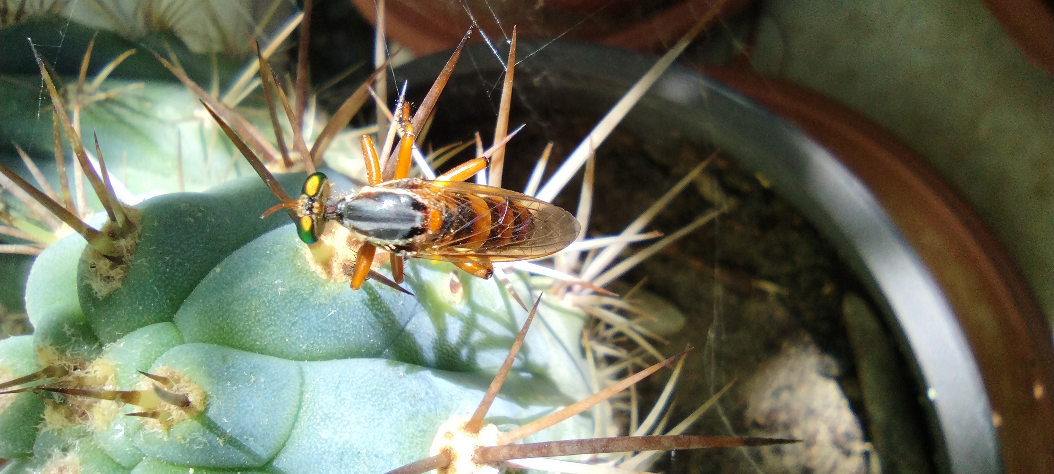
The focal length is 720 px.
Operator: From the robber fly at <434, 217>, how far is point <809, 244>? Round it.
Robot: roughly 0.04 m
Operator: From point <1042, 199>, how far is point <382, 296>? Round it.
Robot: roughly 0.06 m
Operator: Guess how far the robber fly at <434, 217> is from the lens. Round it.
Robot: roughly 0.05 m
